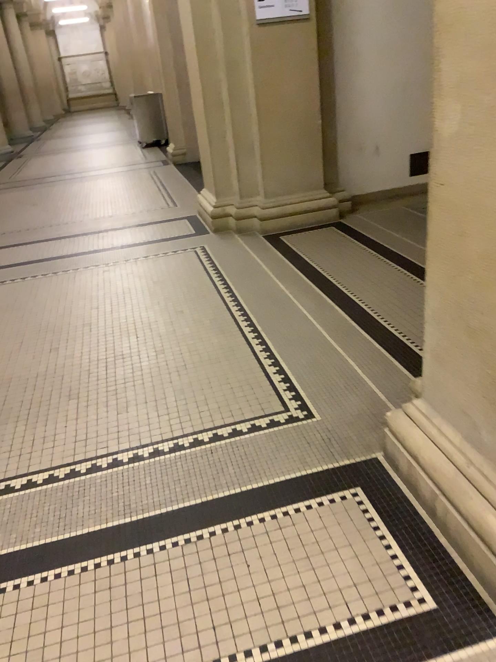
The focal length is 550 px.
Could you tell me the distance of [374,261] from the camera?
3.82m

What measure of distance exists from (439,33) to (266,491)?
1443 millimetres

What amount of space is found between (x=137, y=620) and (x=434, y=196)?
1.38m

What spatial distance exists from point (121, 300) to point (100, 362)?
886mm

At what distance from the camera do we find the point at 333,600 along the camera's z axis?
1.48 metres

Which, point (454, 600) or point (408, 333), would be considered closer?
point (454, 600)

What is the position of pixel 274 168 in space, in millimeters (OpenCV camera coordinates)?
(230, -1324, 4691)

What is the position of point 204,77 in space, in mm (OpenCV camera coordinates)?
(-358, -2060, 4617)

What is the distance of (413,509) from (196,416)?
0.98m

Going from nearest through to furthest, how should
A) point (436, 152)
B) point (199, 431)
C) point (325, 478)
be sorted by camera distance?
point (436, 152)
point (325, 478)
point (199, 431)

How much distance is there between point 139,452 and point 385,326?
4.74ft

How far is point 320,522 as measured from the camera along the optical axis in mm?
1734

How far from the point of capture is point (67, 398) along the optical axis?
2.61 m

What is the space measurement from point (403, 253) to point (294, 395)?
74.9 inches

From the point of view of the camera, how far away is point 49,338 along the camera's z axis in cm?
326

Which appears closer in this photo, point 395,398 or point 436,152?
point 436,152

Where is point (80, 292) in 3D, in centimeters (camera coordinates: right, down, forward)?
(-119, -23, 394)

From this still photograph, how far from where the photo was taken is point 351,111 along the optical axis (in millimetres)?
4828

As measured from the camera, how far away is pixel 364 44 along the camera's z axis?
183 inches

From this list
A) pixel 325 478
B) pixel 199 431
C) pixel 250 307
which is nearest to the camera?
pixel 325 478

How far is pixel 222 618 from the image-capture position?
1.47m

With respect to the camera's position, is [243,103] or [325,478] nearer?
[325,478]

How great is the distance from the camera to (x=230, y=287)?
145 inches
